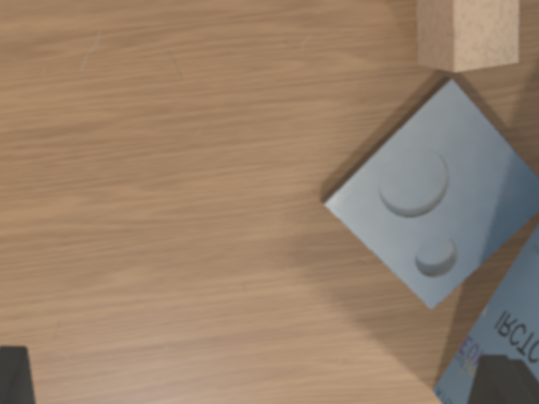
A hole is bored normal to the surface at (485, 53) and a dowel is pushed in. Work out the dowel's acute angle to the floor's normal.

0 deg.

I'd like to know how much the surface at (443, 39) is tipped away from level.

90 deg.

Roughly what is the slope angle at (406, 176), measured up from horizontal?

0 deg.

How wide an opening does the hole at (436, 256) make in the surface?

2 centimeters.

